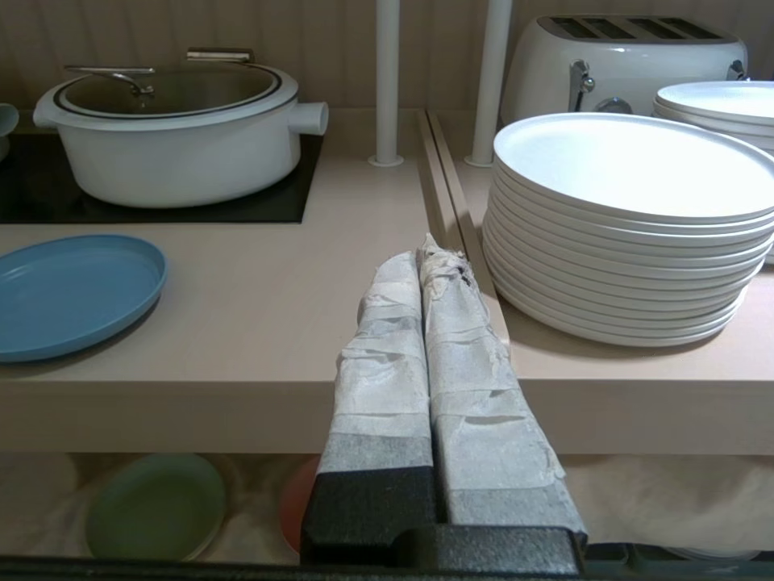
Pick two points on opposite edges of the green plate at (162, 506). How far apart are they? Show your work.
True span ≈ 19.4 cm
Edge pixels: (90, 506), (225, 506)
Span in the image = 225 - 90 = 135 px
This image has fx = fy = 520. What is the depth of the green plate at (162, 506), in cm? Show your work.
Distance = focal length × true span / span in the image = 520 × 19.4 / 135 = 74.7 cm
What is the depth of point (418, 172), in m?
0.73
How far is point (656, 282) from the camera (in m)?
0.38
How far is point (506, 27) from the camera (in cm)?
68.0
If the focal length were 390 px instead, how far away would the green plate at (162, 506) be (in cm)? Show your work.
Distance = focal length × true span / span in the image = 390 × 19.4 / 135 = 56.0 cm
